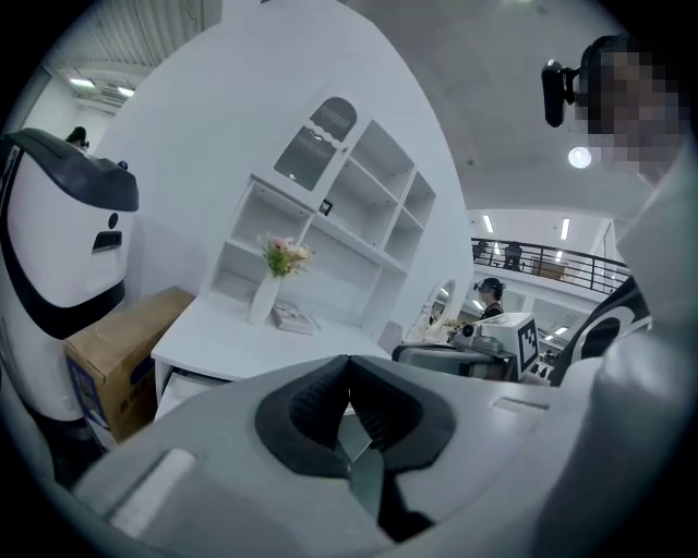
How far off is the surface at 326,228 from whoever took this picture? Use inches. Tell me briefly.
The depth of the surface at 326,228 is 33.9 inches.
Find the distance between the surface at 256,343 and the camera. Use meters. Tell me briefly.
Seen from the camera, the surface at 256,343 lies at a depth of 0.473 meters.
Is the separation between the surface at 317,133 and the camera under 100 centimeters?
yes
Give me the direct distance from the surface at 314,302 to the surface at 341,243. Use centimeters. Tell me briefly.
The real-world distance between the surface at 314,302 and the surface at 341,243 is approximately 42.7 centimeters.
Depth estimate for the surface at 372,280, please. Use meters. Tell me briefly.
Seen from the camera, the surface at 372,280 lies at a depth of 1.265 meters.
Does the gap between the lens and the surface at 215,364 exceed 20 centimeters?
yes
